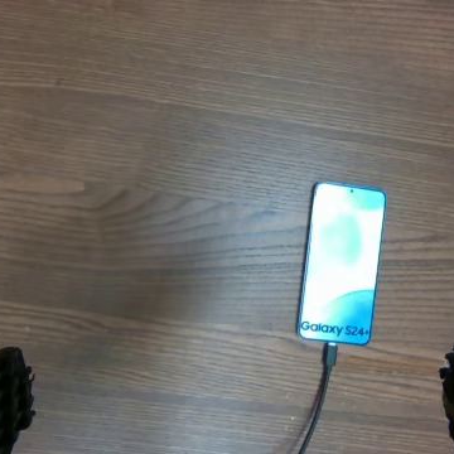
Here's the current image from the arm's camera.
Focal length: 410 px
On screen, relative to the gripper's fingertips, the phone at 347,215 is higher.
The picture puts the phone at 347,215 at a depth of 0.41 m.
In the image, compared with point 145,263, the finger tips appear lower.
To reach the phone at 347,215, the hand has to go right.
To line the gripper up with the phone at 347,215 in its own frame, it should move 0.12 m to the right and 0.10 m down.
